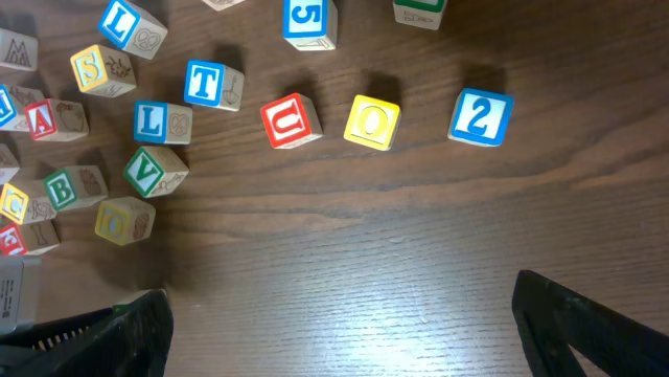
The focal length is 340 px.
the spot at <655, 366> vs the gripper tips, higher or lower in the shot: Lower
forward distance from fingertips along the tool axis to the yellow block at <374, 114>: 14.4 centimetres
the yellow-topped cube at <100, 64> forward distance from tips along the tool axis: 20.5 centimetres
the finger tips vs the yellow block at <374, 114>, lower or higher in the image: Lower
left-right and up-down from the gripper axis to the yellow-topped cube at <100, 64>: Left: 18.1 centimetres / up: 4.9 centimetres
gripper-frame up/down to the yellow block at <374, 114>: Up: 2.3 centimetres
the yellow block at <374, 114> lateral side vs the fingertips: Right
